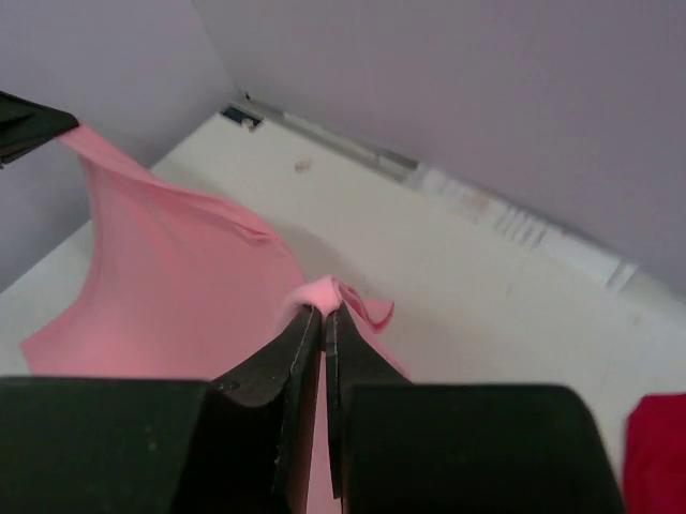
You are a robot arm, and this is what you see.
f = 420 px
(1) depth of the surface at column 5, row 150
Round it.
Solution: 40 centimetres
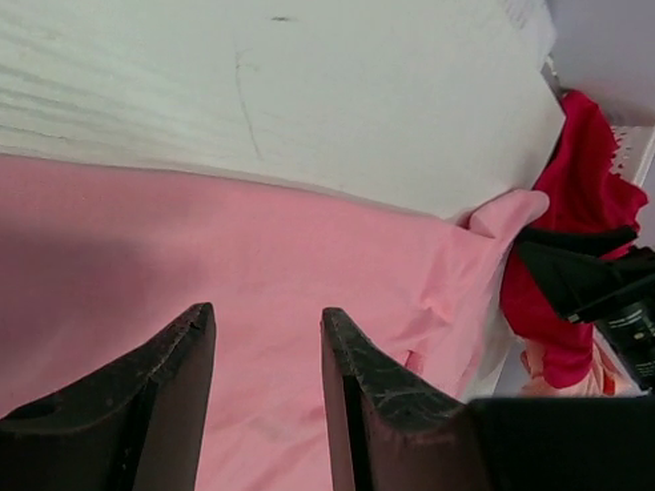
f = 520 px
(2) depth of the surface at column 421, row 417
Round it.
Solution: 7 centimetres
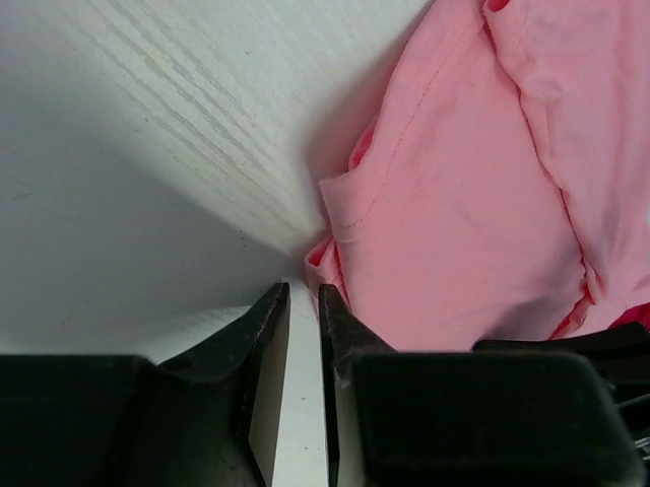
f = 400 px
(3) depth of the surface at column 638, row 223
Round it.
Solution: 38 centimetres
